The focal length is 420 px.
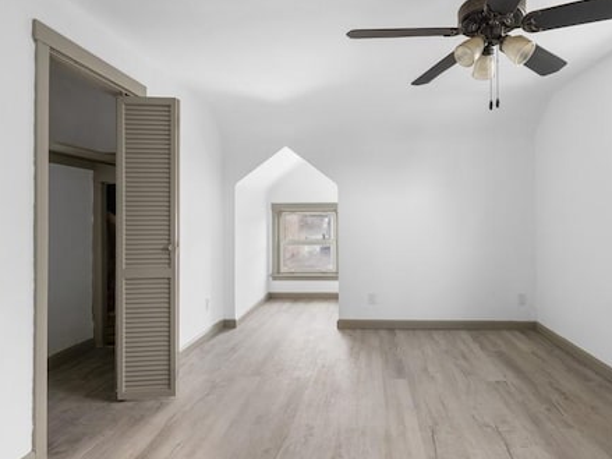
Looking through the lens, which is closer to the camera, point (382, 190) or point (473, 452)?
point (473, 452)

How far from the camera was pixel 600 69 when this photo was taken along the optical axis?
313cm

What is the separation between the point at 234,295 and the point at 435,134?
2.95m

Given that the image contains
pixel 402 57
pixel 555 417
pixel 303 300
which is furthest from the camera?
pixel 303 300

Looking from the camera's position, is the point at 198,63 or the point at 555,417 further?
the point at 198,63

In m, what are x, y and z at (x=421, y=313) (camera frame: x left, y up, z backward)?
(-1.34, -0.96, -4.78)

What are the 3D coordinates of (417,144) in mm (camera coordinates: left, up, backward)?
(-1288, 976, -4728)

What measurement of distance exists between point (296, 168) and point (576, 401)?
4864 mm

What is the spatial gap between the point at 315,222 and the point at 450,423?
4.69 m

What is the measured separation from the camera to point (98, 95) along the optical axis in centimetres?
402

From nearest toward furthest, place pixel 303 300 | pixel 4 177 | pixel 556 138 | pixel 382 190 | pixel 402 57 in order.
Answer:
pixel 4 177, pixel 402 57, pixel 556 138, pixel 382 190, pixel 303 300

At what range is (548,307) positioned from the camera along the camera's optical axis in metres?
4.22

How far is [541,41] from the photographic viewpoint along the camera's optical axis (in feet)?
8.97

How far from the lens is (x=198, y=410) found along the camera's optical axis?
2.86m

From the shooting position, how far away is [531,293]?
4.58 meters

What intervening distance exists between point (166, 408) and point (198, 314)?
1.49 m

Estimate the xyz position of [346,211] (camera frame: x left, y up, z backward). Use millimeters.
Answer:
(-485, 214, -4887)

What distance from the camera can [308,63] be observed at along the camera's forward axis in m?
3.27

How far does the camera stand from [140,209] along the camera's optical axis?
9.97 ft

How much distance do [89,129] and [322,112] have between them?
2.17 meters

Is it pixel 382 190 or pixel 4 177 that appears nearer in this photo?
pixel 4 177

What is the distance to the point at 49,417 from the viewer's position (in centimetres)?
285

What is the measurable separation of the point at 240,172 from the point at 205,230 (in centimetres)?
88
